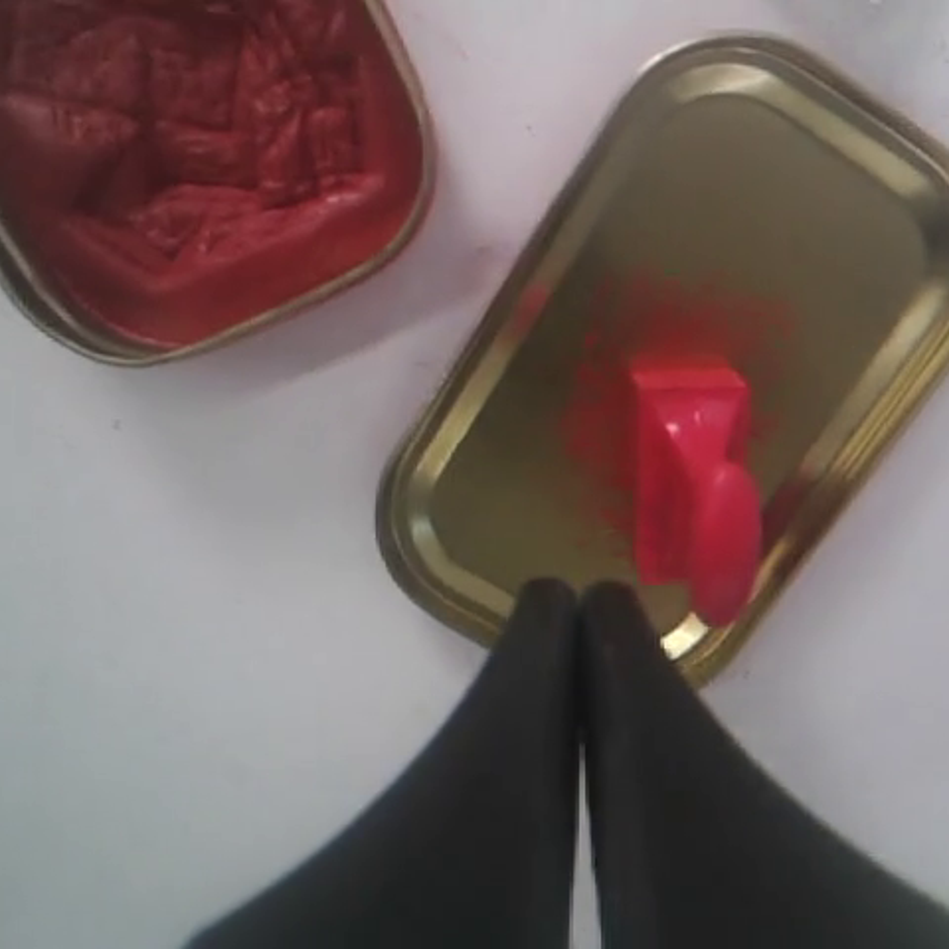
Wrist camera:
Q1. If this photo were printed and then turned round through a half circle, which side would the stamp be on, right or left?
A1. left

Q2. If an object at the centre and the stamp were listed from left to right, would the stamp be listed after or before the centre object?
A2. after

